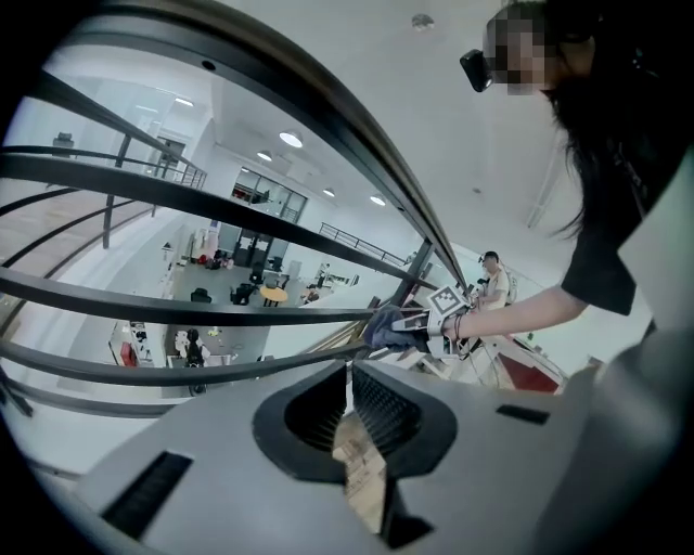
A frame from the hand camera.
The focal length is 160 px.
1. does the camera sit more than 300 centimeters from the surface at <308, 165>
yes
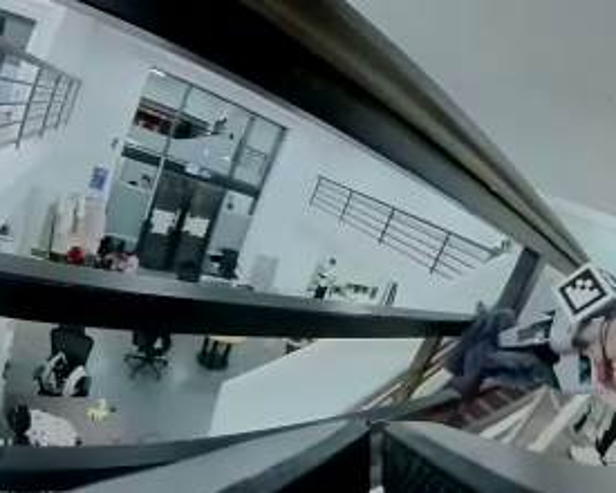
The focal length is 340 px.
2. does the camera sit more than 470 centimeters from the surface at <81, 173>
yes
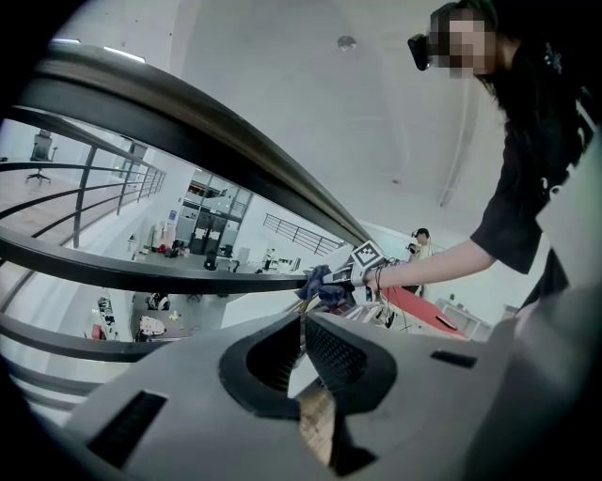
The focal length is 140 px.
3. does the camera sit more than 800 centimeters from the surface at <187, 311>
no
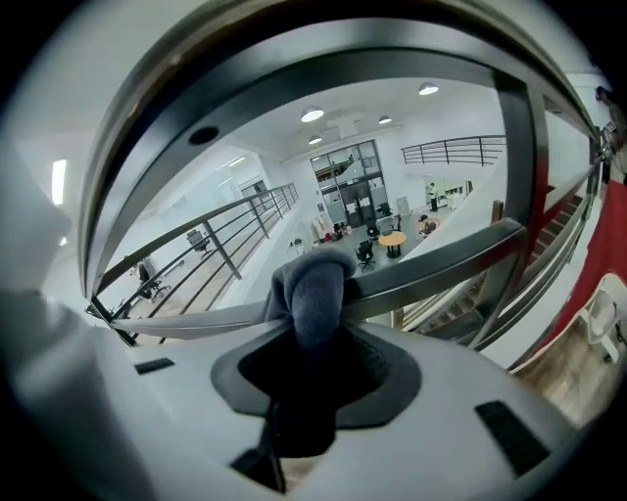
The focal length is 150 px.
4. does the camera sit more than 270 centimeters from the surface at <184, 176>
yes
